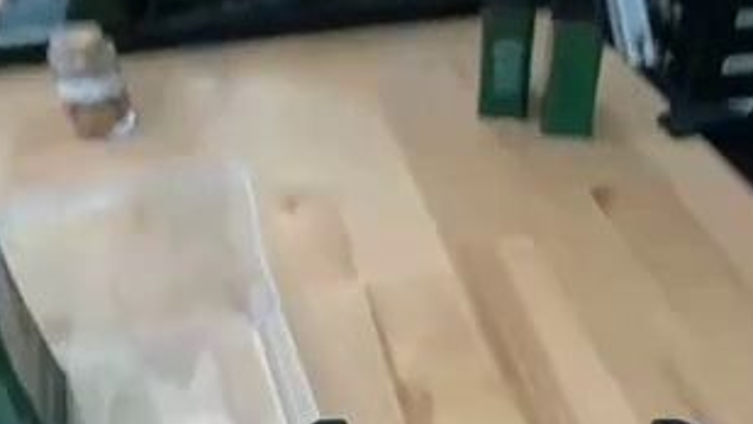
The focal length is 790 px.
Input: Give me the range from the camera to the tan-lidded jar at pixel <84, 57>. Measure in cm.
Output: 47.4
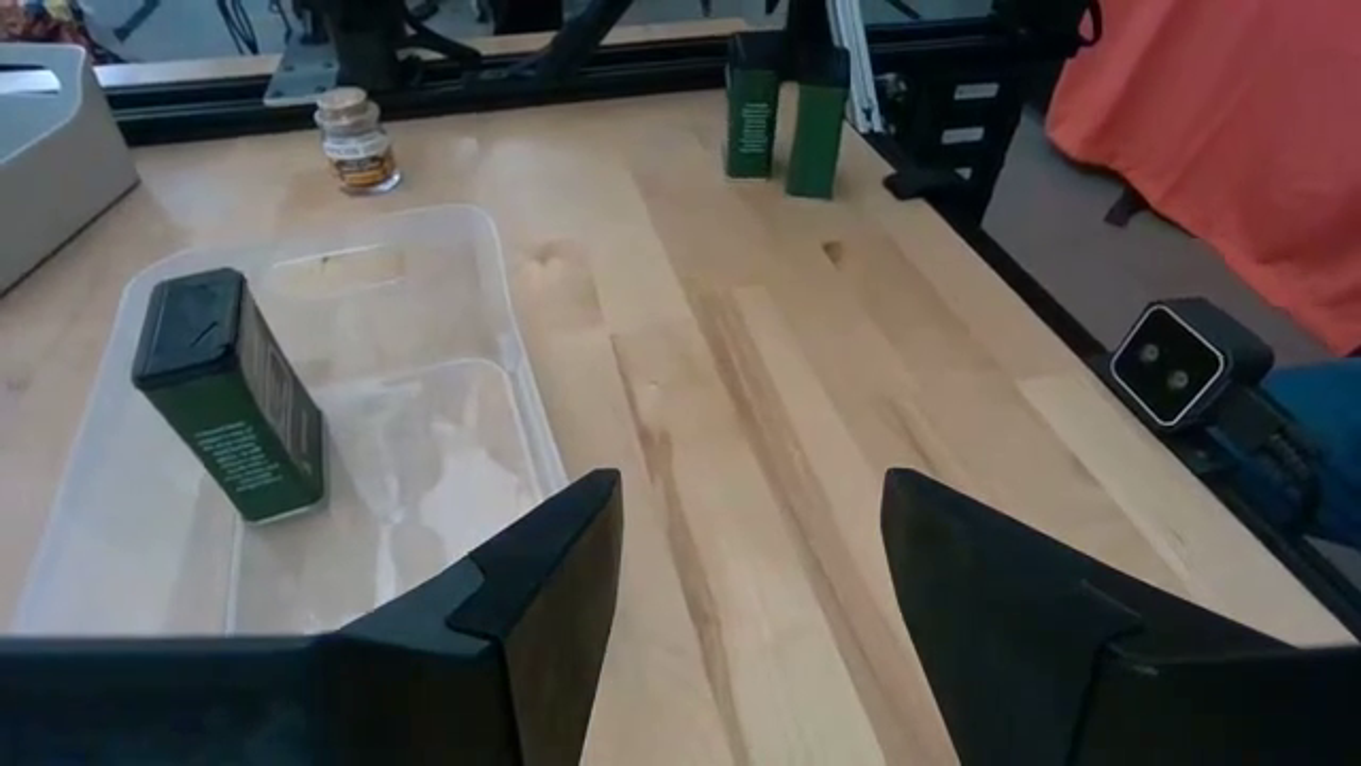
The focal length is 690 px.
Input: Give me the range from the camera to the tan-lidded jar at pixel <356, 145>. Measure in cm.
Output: 44.7
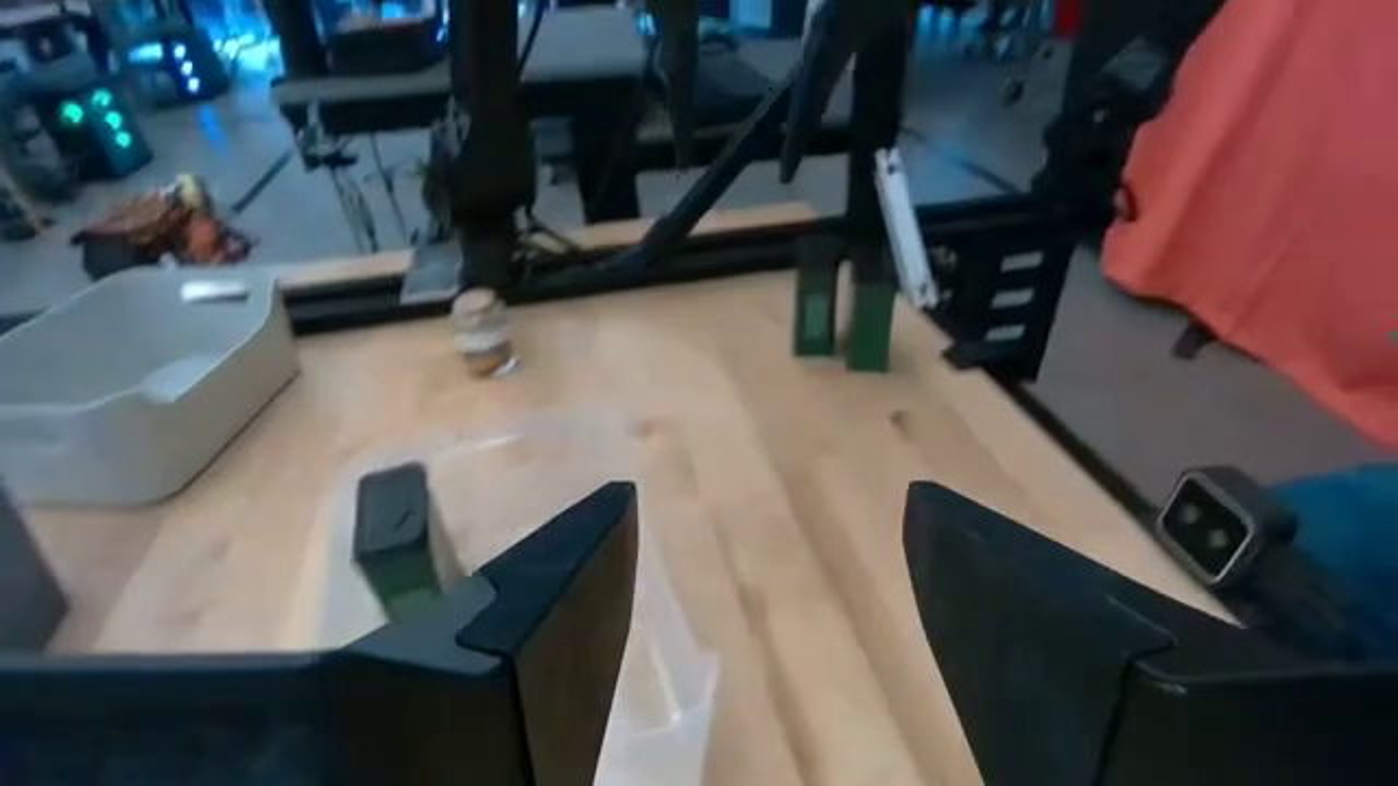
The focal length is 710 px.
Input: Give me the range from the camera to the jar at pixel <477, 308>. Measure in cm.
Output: 53.7
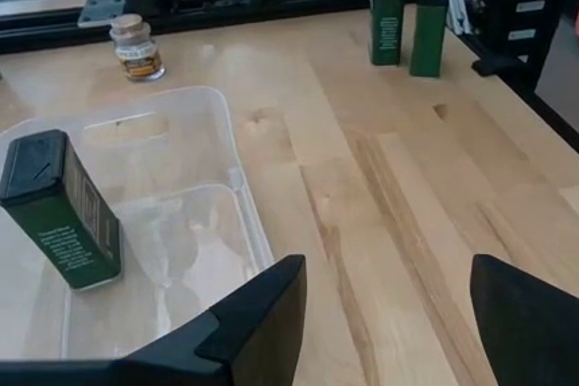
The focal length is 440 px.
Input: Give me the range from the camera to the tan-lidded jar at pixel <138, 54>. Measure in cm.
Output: 44.9
